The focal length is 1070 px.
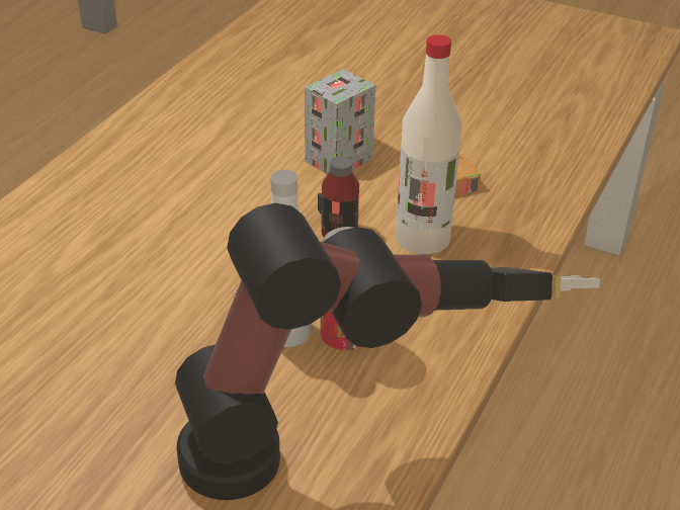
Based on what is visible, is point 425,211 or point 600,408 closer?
point 425,211

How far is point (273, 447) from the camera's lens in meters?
1.14

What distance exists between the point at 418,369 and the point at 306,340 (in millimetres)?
144

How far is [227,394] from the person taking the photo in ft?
3.48

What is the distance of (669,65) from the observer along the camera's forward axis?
192.2cm

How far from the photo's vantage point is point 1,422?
1.21m

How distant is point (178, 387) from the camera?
43.99 inches

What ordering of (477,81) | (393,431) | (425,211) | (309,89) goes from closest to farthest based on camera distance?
1. (393,431)
2. (425,211)
3. (309,89)
4. (477,81)

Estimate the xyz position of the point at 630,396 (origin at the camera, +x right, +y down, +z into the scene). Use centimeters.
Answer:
(67.2, 32.6, 248.8)

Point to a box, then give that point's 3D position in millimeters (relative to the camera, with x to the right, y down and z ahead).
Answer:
(339, 119), at (-1, -194, 1537)

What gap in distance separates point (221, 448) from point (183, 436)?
83 millimetres

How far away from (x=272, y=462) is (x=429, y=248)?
44.1 centimetres

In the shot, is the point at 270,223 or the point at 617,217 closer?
the point at 270,223

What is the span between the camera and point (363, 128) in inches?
62.49

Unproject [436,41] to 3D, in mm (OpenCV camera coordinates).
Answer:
(117, -258, 1299)

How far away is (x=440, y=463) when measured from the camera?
1.17m

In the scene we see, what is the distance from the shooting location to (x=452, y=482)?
2.28 m

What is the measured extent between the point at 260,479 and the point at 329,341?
23.2 centimetres

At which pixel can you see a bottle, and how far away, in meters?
(339, 196), 1.426 meters
